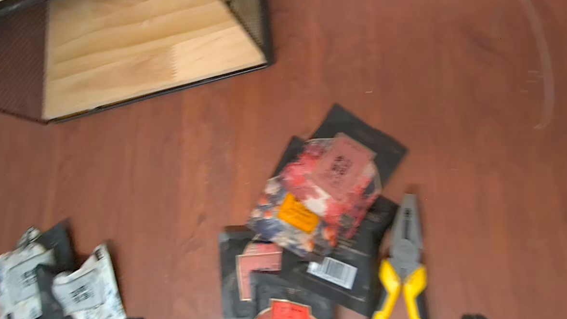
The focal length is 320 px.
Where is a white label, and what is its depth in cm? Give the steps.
Pixel: (334, 271)
Opposite edges: (311, 262), (354, 279)
Size in the image = √((354 − 311)² + (279 − 262)²) = 46 px
True size ≈ 3.7 cm
Distance from the camera = focal length × true size / size in the image = 320 × 3.7 / 46 = 25.7 cm
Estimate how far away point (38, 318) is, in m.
0.350
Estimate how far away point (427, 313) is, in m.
0.250
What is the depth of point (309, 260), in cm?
26.4
